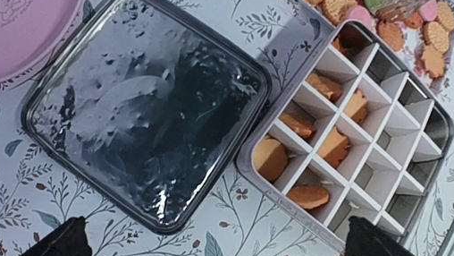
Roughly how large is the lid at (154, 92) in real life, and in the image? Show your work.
Real size ≈ 18.6 cm
Edge pixels: (91, 182), (203, 24)
Size in the image = √((203 - 91)² + (182 - 24)²) = 194 px
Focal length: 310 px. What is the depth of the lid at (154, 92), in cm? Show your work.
Depth = focal length × real size / size in the image = 310 × 18.6 / 194 = 29.7 cm
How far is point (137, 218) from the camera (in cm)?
24.3
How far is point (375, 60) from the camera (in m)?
0.293
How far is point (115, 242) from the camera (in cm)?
24.0
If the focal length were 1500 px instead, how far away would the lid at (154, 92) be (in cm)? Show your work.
Depth = focal length × real size / size in the image = 1500 × 18.6 / 194 = 143.8 cm
